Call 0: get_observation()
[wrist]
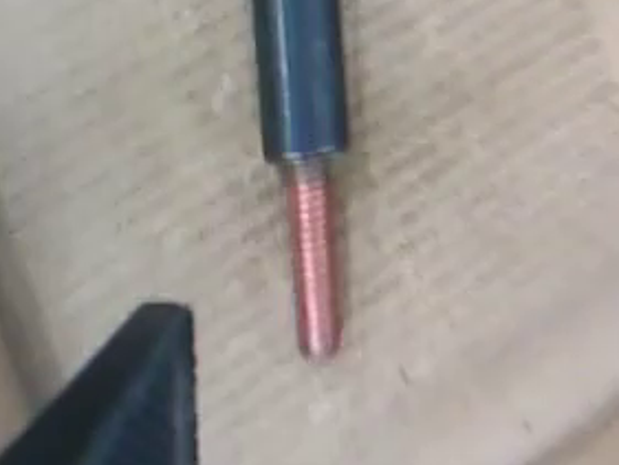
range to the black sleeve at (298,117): 20.8 cm.
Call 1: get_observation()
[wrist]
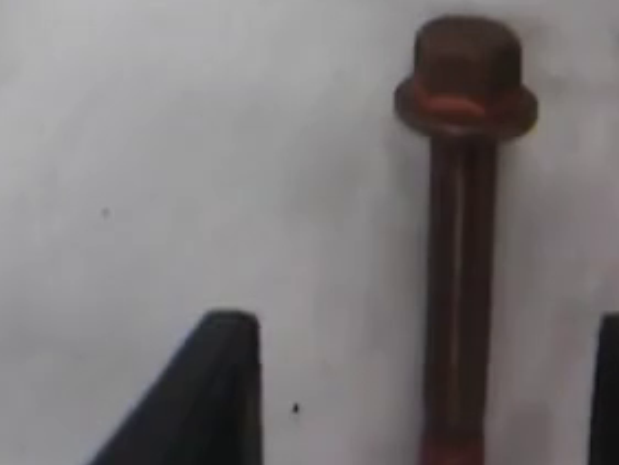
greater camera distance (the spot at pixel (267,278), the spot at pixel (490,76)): The spot at pixel (267,278).
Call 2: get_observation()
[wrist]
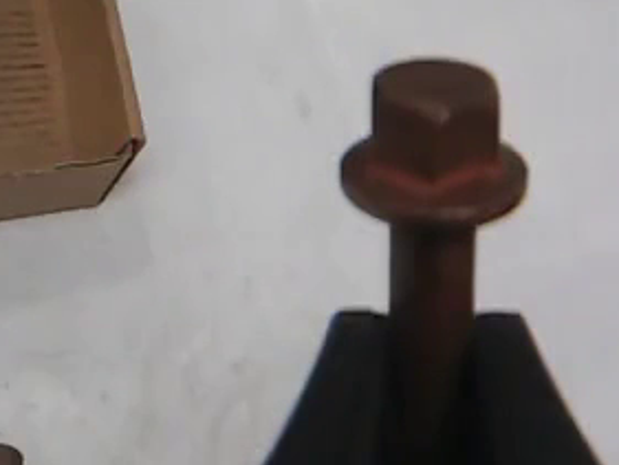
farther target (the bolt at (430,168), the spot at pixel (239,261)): The spot at pixel (239,261).
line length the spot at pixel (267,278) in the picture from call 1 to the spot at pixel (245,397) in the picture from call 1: 5.1 cm.
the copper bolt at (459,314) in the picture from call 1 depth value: 14.5 cm.
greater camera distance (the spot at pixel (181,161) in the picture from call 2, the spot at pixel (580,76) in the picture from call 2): The spot at pixel (580,76) in the picture from call 2.
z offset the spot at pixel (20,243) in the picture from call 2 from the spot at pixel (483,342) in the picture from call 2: 25.4 cm.
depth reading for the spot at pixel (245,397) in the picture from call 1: 10.7 cm.
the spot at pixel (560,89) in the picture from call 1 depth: 14.7 cm.
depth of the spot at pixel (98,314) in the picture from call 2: 36.7 cm.
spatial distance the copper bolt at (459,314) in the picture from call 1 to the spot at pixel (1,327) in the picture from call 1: 6.3 cm.
